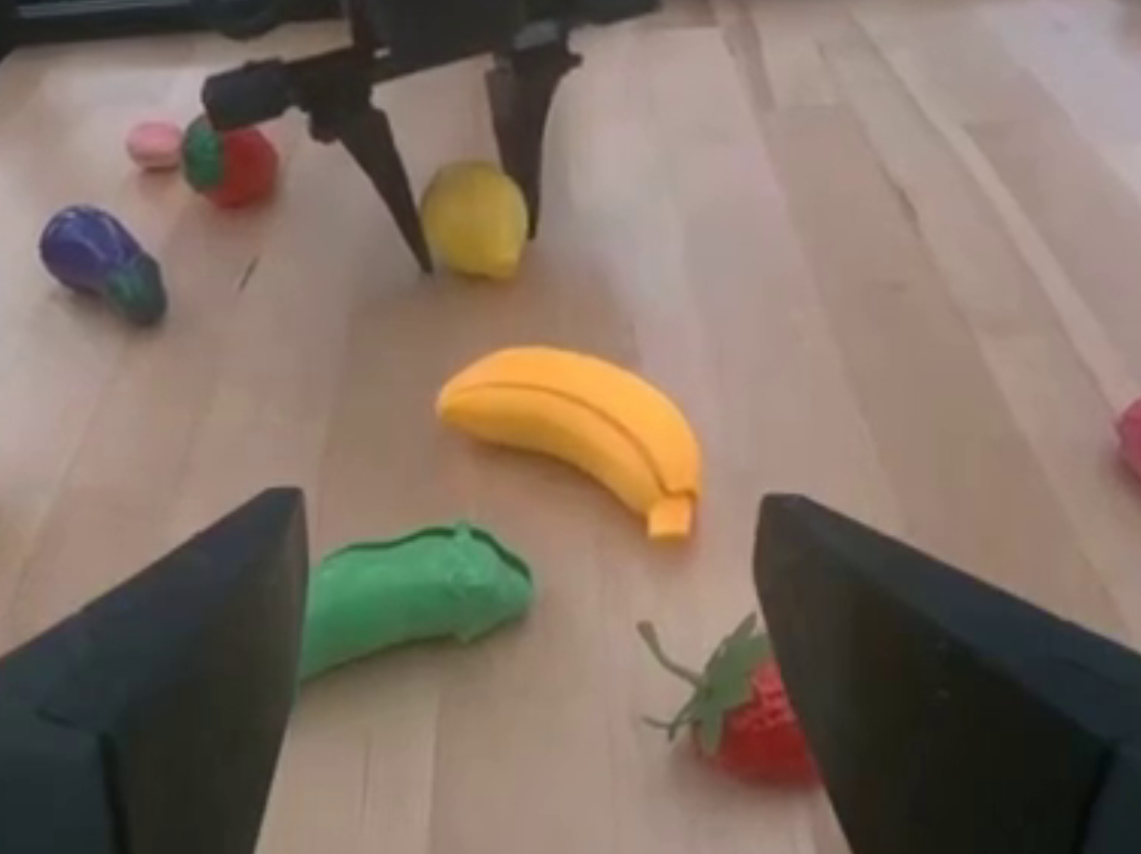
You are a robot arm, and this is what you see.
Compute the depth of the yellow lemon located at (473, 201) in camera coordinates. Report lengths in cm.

Its depth is about 40.3 cm.

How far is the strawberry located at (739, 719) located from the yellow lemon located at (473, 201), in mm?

Around 237 mm.

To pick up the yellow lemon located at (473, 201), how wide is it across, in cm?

Close to 4.3 cm.

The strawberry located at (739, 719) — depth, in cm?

Somewhere near 23.5 cm.

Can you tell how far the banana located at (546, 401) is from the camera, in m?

I'd estimate 0.319 m.

